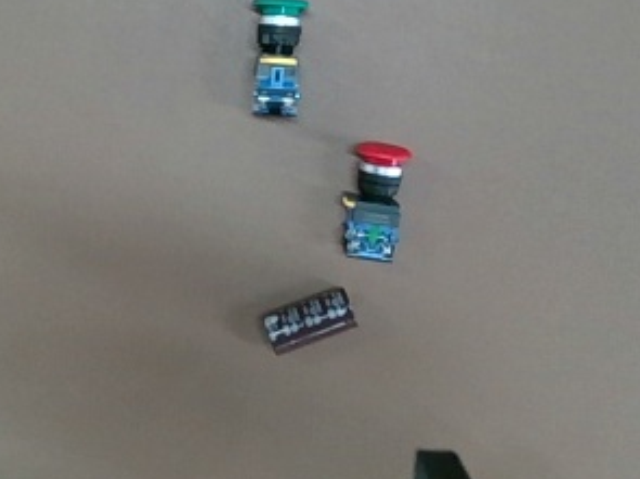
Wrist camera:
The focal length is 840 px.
The spot at (202, 193) has a depth from the camera of 59.1 centimetres.
The estimated depth of the spot at (372, 389) from the camera is 63.4 centimetres.
Measured from the camera, the spot at (606, 76) is 60.6 centimetres away.
